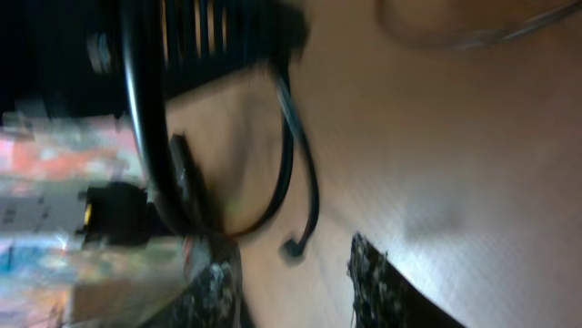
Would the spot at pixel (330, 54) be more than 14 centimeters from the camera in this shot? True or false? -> true
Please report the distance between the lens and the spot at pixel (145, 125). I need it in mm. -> ~85 millimeters
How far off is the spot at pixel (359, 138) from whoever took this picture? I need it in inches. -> ~11.0 inches
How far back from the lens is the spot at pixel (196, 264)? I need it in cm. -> ~41.2 centimeters
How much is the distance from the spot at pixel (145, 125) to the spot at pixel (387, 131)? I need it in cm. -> ~21.6 centimeters
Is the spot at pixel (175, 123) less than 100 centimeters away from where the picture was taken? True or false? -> true
